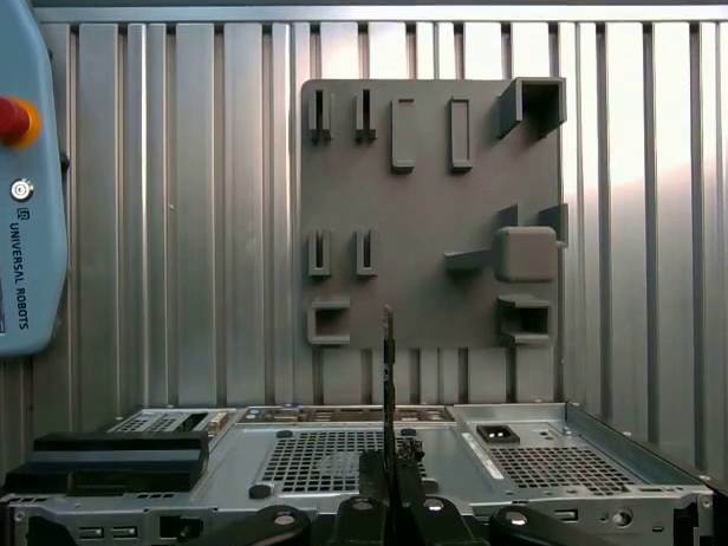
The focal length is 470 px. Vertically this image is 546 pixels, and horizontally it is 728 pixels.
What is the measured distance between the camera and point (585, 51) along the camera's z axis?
39.1cm

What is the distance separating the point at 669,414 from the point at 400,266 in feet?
0.839

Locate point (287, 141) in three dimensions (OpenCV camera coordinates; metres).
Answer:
(-0.062, -0.108, 0.382)

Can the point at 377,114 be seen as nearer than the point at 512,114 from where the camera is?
No

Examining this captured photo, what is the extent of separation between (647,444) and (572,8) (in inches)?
13.50

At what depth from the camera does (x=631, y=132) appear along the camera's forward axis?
1.283 feet

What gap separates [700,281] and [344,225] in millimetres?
299

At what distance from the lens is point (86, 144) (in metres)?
0.377

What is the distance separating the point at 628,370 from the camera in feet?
1.268

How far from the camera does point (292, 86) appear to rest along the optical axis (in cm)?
38.3

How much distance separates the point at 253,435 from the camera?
30.9 cm

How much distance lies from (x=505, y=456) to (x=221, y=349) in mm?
228

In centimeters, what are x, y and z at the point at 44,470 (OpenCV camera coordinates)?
(-15.9, 9.8, 22.7)

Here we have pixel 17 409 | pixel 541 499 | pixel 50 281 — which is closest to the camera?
pixel 541 499

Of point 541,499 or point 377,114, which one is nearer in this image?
point 541,499

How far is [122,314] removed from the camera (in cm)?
37.6

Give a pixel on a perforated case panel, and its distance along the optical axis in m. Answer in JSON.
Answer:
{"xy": [324, 459], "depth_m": 0.267}

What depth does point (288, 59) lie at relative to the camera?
38.4 cm
